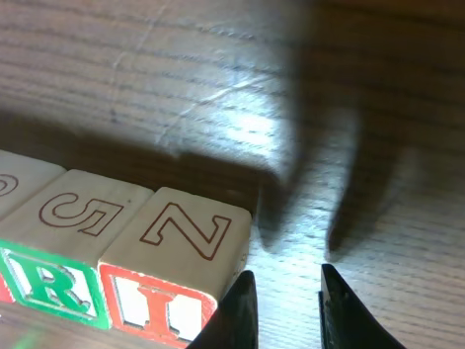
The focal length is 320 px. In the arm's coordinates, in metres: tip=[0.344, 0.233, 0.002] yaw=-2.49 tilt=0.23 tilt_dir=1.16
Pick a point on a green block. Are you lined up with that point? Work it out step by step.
Green block: at (53, 283)
Where the gripper would land: (284, 263)
Error right in the picture ≈ -0.056 m
Error up in the picture ≈ 0.012 m, after correcting for the viewing angle (in raw pixels, the point is below the landing spot)
Picture right, in the arm's axes = (cos(yaw), sin(yaw)) = (cos(-2.49), sin(-2.49)) = (-0.795, -0.606)
Picture up, in the arm's axes = (-sin(yaw), cos(yaw)) = (0.606, -0.795)
Move = error right * picture right + error up * picture up = -0.056 * (-0.795, -0.606) + 0.012 * (0.606, -0.795) = (0.052, 0.024) m
New position = tip + move = (0.344, 0.233) + (0.052, 0.024) = (0.396, 0.257) m
Length of the move = sqrt(0.052^2 + 0.024^2) = 0.057 m
Lined up (within 0.02 m)? 0.057 >= 0.02, so no
